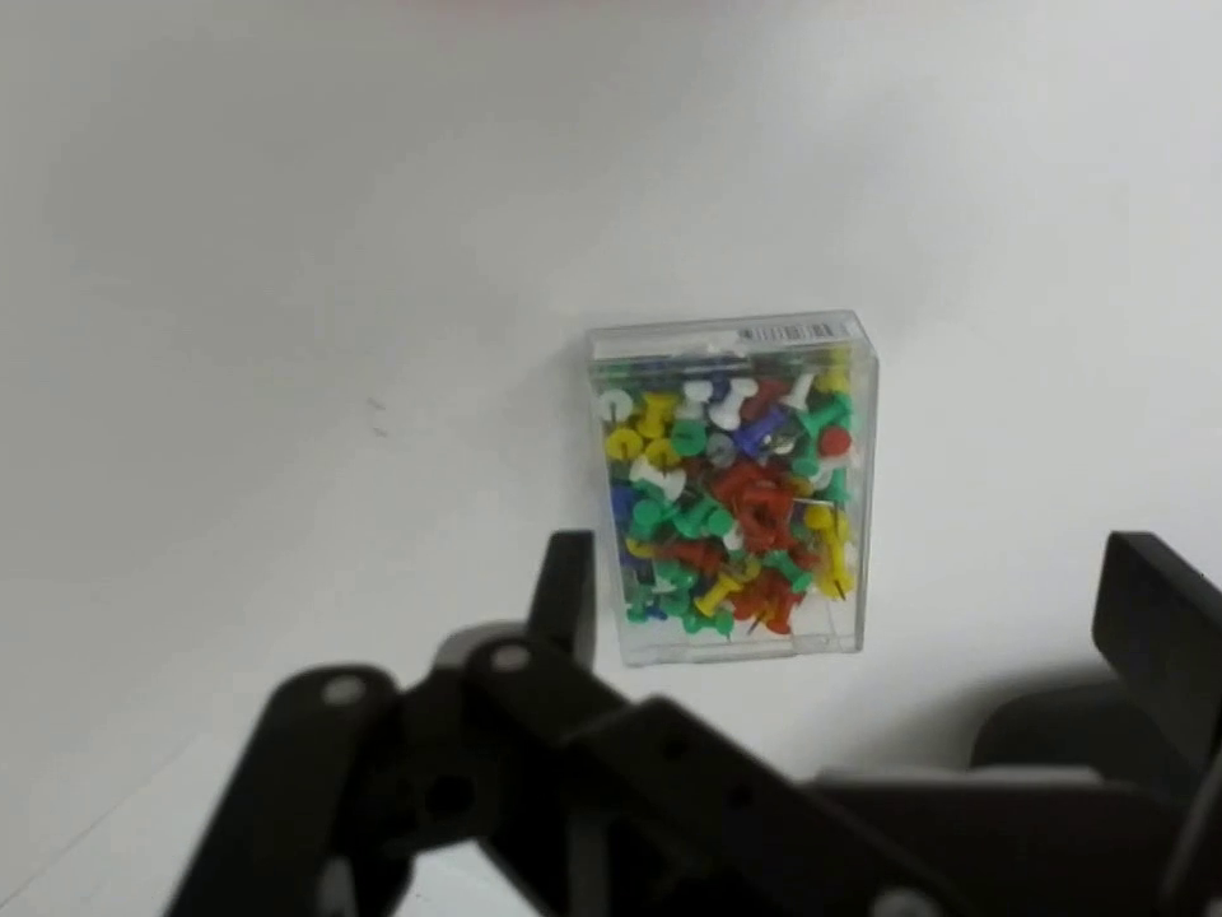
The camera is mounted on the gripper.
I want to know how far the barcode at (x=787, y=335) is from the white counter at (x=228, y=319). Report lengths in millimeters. 135
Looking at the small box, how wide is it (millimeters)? 66
